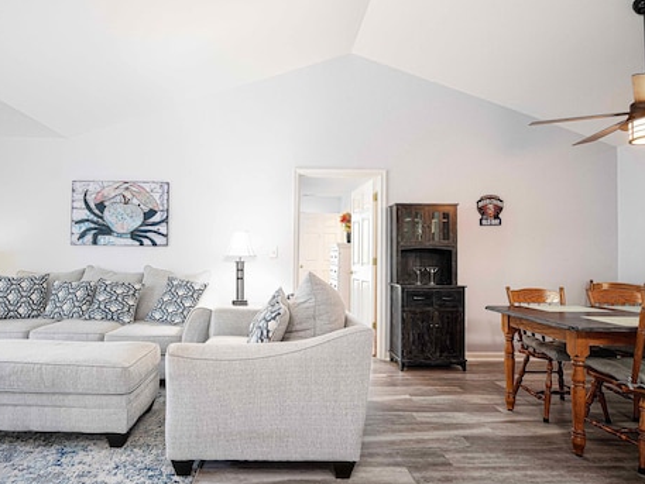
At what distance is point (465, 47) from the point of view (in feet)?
14.2

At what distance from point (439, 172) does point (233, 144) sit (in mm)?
2313

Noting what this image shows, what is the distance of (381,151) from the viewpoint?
4985 millimetres

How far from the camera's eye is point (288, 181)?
4.83m

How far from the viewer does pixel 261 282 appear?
188 inches

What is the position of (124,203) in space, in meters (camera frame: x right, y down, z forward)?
(-2.17, -0.42, 4.58)

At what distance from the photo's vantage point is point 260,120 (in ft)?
15.8

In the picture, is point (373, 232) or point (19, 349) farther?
point (373, 232)

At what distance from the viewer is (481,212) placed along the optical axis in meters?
5.04

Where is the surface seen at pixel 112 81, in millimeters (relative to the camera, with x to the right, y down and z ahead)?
(-1888, -1442, 3763)

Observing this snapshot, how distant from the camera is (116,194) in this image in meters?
4.57

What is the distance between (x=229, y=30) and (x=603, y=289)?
383 cm

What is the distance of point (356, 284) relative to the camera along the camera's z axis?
19.3 feet

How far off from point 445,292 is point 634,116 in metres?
2.25

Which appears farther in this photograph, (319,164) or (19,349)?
(319,164)

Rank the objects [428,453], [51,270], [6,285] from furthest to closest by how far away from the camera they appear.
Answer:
[51,270], [6,285], [428,453]

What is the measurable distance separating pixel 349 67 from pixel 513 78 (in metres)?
1.65

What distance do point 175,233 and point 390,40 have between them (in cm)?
298

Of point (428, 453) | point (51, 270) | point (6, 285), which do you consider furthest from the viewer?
point (51, 270)

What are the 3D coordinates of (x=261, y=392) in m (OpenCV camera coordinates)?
(-0.29, 0.72, 2.05)

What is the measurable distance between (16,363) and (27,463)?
0.54m

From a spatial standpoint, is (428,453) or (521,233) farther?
(521,233)

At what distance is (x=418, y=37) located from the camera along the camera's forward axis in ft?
14.3
